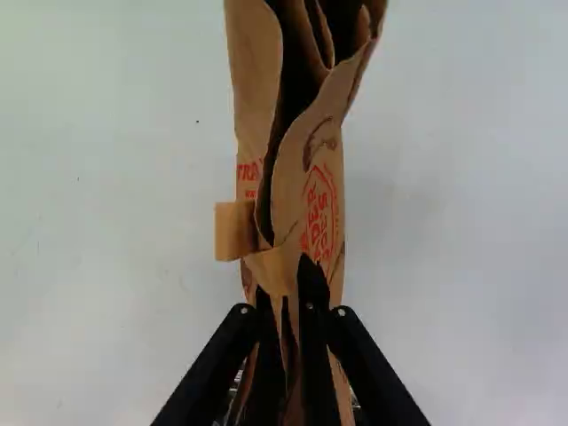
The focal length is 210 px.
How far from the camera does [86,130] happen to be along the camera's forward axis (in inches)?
20.58

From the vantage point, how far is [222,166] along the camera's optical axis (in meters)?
0.542

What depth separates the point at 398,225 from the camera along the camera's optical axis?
57.7cm

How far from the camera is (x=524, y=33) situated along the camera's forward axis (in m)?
0.478

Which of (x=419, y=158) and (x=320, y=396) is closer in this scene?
(x=320, y=396)

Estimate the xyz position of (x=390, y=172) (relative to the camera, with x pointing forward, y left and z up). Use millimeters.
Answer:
(548, -256, 127)

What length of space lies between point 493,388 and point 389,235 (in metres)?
0.677

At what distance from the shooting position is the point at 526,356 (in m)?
0.660

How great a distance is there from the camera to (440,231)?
1.902 ft

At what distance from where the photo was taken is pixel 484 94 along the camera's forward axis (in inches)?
20.06

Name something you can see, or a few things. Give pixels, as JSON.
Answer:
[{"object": "brown paper bag", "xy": [319, 213]}]

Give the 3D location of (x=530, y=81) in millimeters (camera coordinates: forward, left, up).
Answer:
(501, -597, 352)

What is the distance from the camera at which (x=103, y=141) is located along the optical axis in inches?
20.81

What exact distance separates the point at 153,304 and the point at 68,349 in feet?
1.160

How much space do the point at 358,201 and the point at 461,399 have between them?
778 mm

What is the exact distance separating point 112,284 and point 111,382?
36.6 cm

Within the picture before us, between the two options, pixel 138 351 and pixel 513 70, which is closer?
pixel 513 70

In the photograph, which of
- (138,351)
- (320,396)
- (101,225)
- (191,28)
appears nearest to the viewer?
(320,396)
